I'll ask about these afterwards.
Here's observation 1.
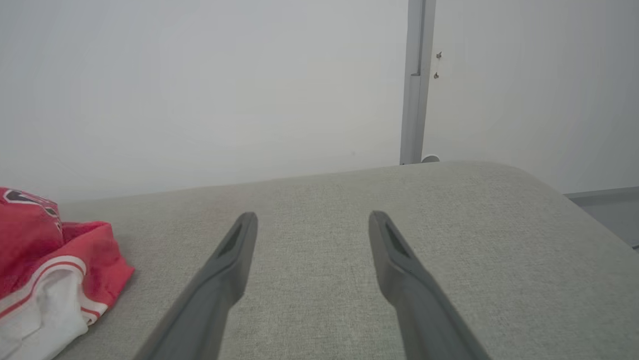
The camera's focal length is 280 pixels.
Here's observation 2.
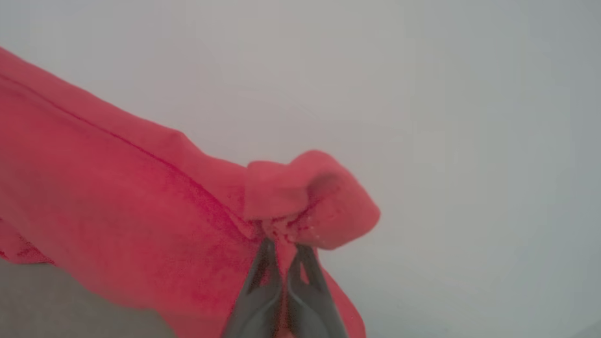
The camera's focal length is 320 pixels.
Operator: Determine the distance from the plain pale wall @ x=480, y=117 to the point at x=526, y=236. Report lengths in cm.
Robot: Roughly 14.8 centimetres
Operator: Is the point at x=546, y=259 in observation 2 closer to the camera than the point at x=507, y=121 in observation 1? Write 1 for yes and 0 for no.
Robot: 1
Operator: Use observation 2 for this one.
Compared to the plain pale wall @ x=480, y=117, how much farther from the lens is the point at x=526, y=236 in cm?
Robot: Roughly 5.3 centimetres
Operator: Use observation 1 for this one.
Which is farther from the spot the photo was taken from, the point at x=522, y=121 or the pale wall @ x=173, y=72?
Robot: The point at x=522, y=121
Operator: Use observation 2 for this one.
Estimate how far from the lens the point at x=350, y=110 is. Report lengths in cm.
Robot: Roughly 30.1 centimetres
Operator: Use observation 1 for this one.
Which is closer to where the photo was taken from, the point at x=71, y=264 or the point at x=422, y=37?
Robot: The point at x=71, y=264
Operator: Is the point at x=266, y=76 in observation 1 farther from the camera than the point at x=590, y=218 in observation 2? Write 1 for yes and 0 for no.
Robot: 1
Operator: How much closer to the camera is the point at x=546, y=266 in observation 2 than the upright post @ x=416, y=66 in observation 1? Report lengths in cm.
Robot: 18.6 centimetres
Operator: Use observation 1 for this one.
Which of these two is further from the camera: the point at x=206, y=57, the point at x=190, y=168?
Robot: The point at x=190, y=168
